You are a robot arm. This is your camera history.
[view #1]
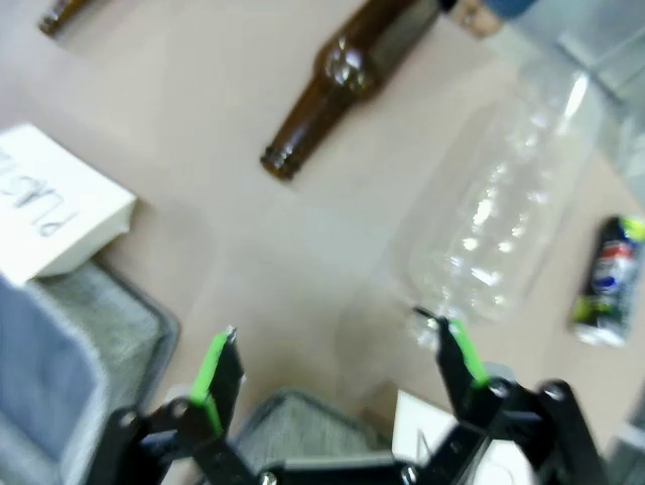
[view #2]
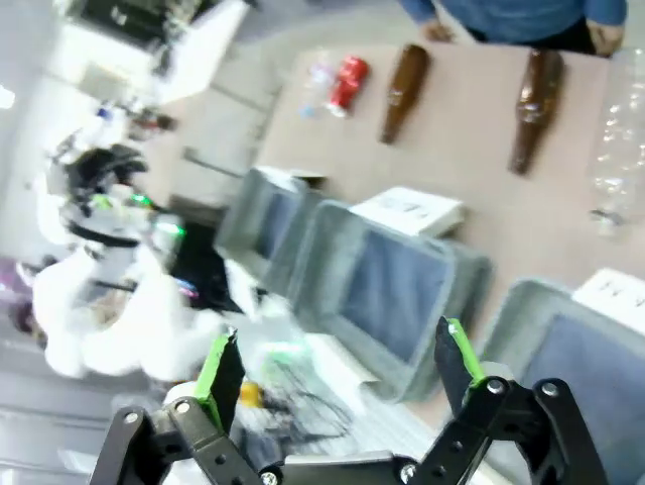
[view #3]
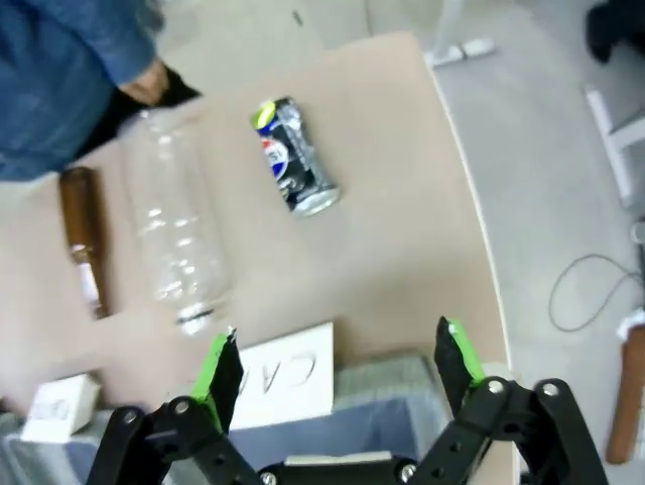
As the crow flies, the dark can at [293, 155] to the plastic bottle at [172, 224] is 169mm.
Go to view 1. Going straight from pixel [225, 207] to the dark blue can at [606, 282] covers 311mm.
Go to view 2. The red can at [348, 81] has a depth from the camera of 712mm.
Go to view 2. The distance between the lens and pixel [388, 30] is 1953mm.
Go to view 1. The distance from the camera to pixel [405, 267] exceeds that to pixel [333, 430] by 36mm.
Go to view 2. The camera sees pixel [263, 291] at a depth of 797mm.
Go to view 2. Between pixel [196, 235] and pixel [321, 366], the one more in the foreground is pixel [321, 366].
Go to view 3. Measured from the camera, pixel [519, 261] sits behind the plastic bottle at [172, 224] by 727mm.
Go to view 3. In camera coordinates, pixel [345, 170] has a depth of 367mm.
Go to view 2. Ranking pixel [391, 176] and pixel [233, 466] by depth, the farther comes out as pixel [391, 176].
